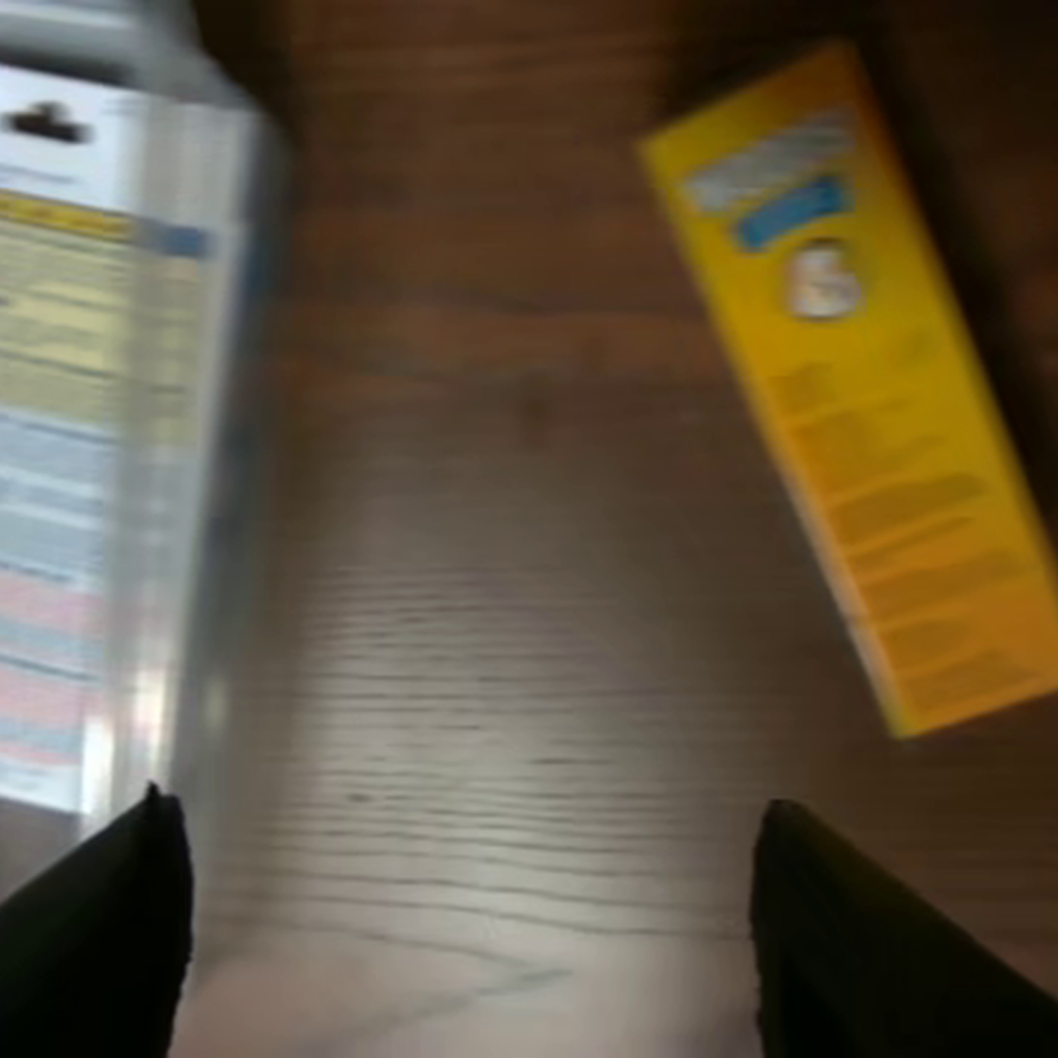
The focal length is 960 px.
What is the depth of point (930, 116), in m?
0.232
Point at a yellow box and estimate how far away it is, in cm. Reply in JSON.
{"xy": [777, 171], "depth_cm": 18.6}
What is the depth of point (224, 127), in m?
0.222
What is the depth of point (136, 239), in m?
0.231
